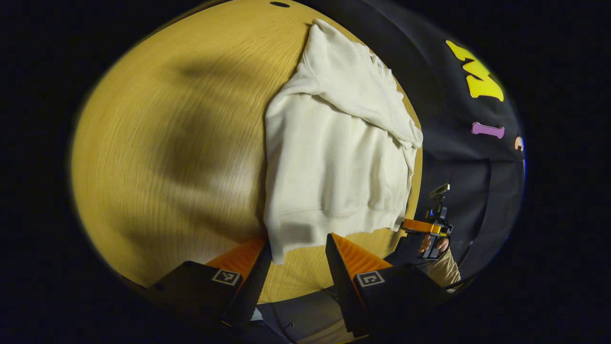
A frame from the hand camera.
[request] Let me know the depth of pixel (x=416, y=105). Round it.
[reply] 55 cm
